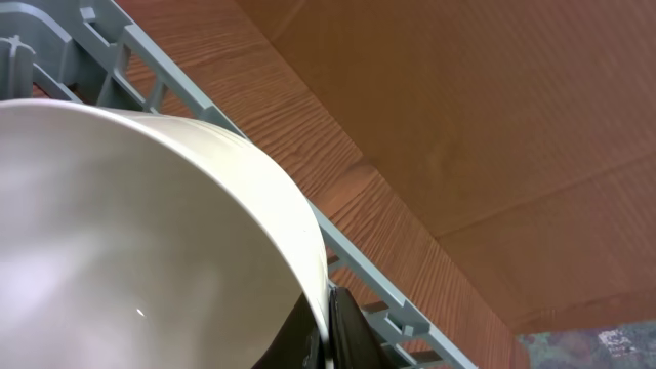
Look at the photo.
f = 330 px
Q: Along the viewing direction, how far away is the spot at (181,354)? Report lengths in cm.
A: Approx. 12.7 cm
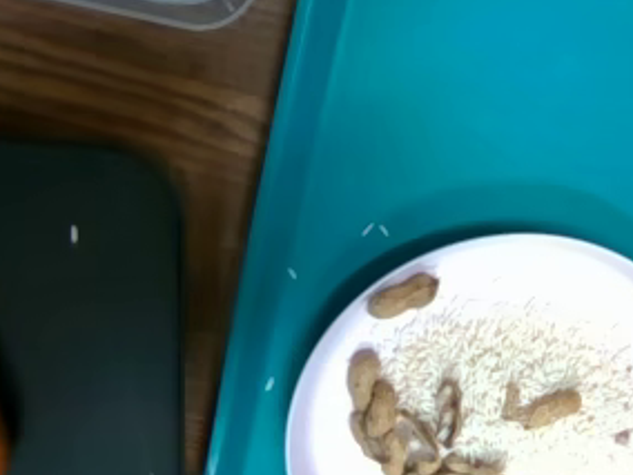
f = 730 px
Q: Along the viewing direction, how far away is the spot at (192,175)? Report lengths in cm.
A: Approx. 29.2 cm
